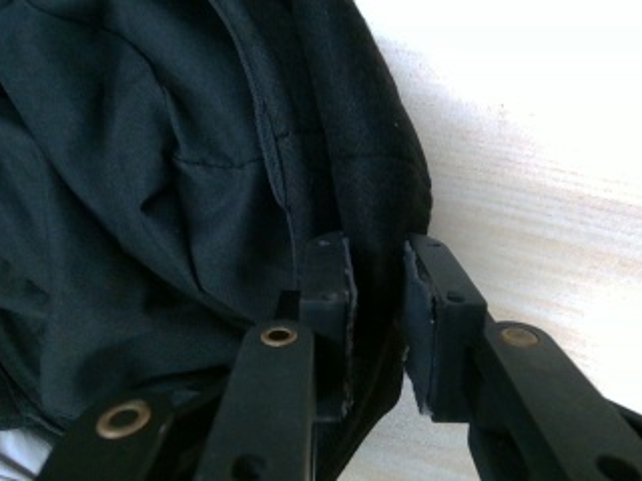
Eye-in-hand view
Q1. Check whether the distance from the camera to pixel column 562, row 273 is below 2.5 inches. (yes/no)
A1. no

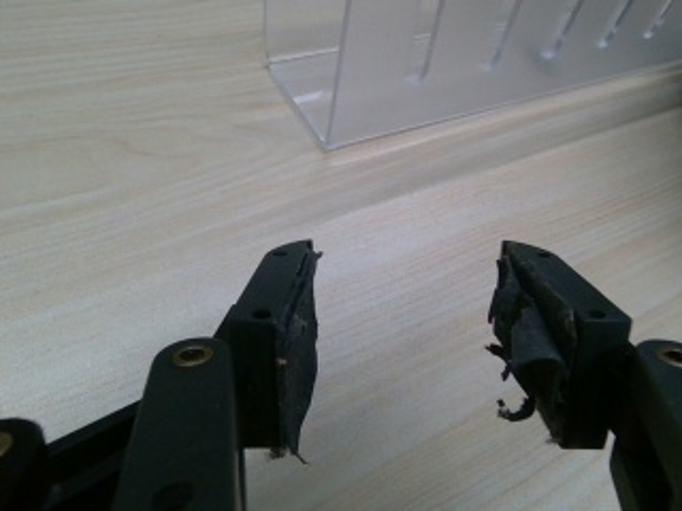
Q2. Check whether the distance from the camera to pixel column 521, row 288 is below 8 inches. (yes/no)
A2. yes

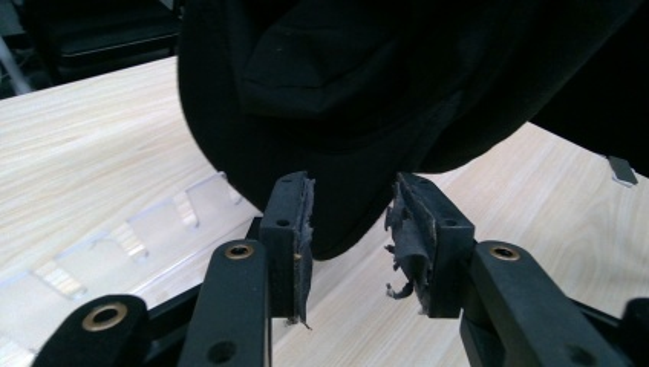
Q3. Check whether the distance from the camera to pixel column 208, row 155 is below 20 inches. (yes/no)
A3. yes

